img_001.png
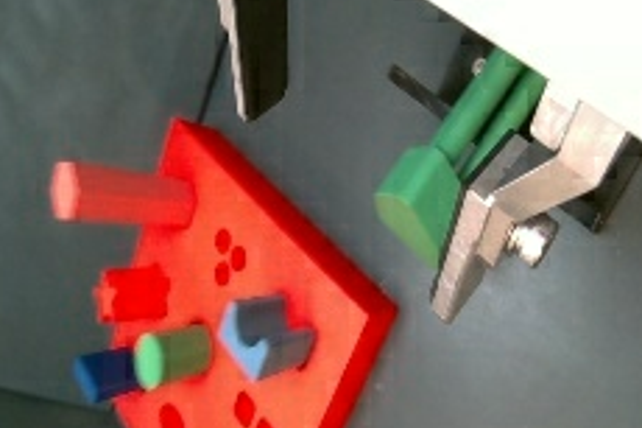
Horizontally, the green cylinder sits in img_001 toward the left.
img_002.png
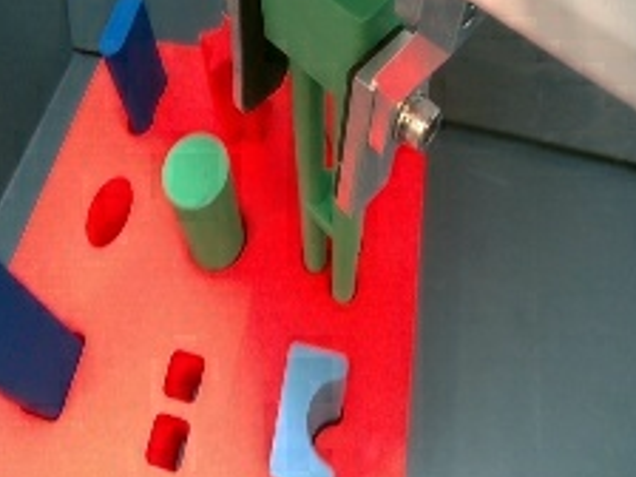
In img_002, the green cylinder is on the left.
